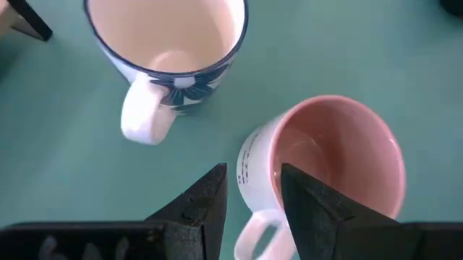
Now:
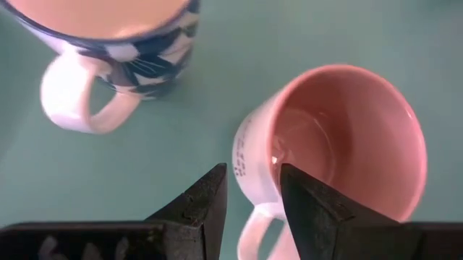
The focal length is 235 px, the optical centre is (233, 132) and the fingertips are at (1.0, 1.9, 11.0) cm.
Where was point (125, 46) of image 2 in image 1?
[188, 78]
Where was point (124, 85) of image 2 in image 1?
[170, 105]
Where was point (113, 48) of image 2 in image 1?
[178, 79]
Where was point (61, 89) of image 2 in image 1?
[136, 109]
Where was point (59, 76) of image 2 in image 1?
[136, 99]
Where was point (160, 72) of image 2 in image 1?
[202, 95]
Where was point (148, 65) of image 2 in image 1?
[197, 90]
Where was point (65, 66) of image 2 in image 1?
[139, 91]
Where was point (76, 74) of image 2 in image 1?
[147, 98]
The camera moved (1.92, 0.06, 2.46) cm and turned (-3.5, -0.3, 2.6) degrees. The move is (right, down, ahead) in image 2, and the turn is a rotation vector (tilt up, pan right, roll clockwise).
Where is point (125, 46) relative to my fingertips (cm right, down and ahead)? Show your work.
In image 1: (188, 78)
Lens distortion: small
Corrected for the turn = (188, 78) rotated by (3.5, 0.3, -2.6) degrees = (186, 65)
Shift in x = 186 − 125 = 61 px
Pixels from centre = 186 − 233 = -47 px
Depth = (focal length × move right − pixels from centre × move ahead) ÷ shift = (235 × 1.92 − (-47) × 2.46) ÷ 61 = (451.2 − (-115.62)) ÷ 61 = 566.82 ÷ 61 = 9.3 cm
Right of the camera = (x − centre x) × depth ÷ focal length = (125 − 233) × 9.3 ÷ 235 = -4.3 cm
Down from the camera = (y − centre y) × depth ÷ focal length = (46 − 132) × 9.3 ÷ 235 = -3.4 cm
From the fingertips = (right, down, depth) − fingertips = (-4.3, -3.4, 9.3) − (1.0, 1.9, 11.0) = (-5.3, -5.3, -1.7) cm
Between the fingers? no
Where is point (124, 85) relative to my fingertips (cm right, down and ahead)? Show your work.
In image 1: (170, 105)
Lens distortion: small
Corrected for the turn = (170, 105) rotated by (3.5, 0.3, -2.6) degrees = (169, 93)
Shift in x = 169 − 124 = 45 px
Pixels from centre = 169 − 233 = -64 px
Depth = (focal length × move right − pixels from centre × move ahead) ÷ shift = (235 × 1.92 − (-64) × 2.46) ÷ 45 = (451.2 − (-157.44)) ÷ 45 = 608.64 ÷ 45 = 13.5 cm
Right of the camera = (x − centre x) × depth ÷ focal length = (124 − 233) × 13.5 ÷ 235 = -6.3 cm
Down from the camera = (y − centre y) × depth ÷ focal length = (85 − 132) × 13.5 ÷ 235 = -2.7 cm
From the fingertips = (right, down, depth) − fingertips = (-6.3, -2.7, 13.5) − (1.0, 1.9, 11.0) = (-7.3, -4.6, 2.5) cm
Between the fingers? no
